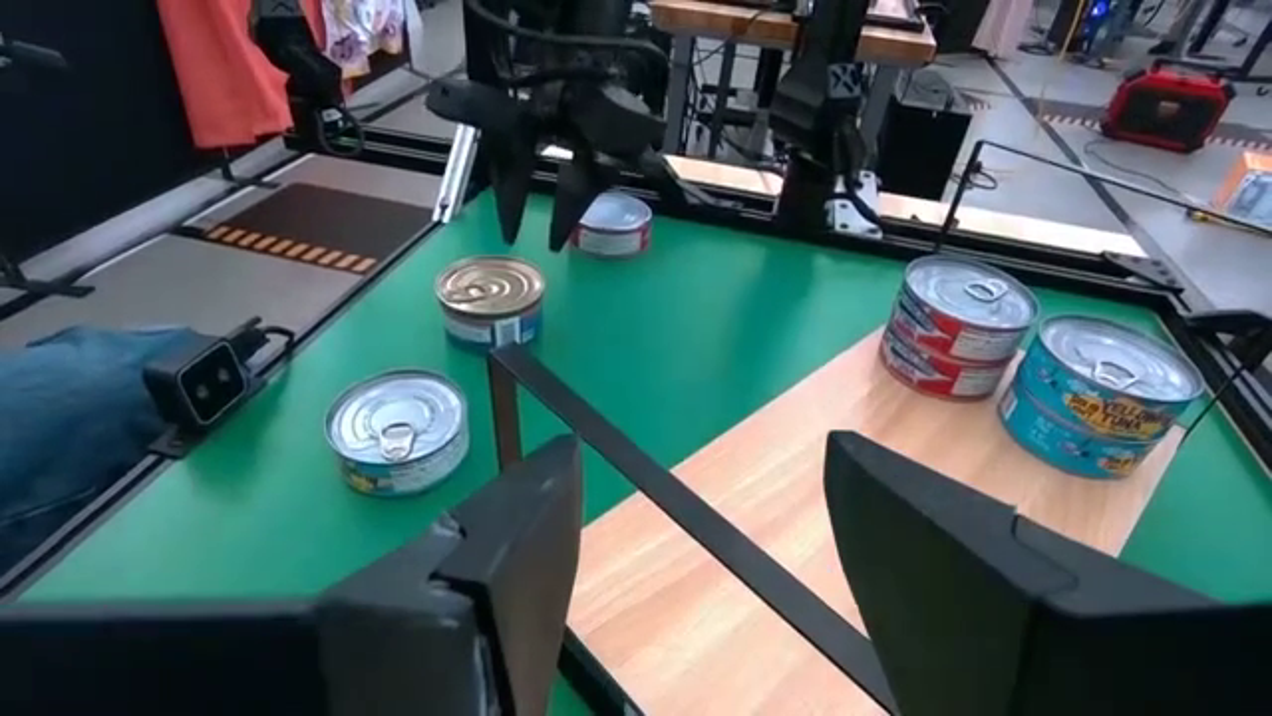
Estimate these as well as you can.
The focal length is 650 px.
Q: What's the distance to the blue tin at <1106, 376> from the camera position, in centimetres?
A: Roughly 36.3cm.
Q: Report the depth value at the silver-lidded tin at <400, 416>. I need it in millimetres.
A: 418mm, roughly.
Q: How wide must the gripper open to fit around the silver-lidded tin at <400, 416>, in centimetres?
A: I'd estimate 8.1cm.
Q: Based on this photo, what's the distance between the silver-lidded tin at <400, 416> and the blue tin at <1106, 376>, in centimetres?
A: My estimate is 42.1cm.
